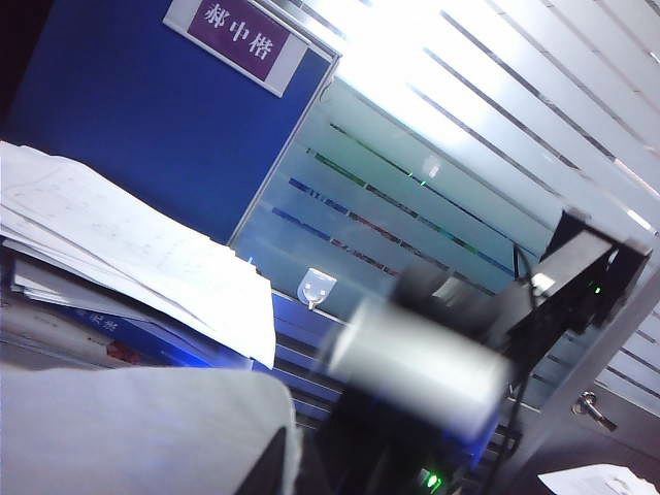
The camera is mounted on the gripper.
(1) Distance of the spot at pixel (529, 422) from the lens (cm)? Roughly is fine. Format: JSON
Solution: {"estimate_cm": 116}
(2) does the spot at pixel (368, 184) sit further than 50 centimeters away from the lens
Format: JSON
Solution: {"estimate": true}
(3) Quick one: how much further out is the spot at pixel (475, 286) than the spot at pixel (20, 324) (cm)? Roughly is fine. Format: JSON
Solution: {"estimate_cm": 51}
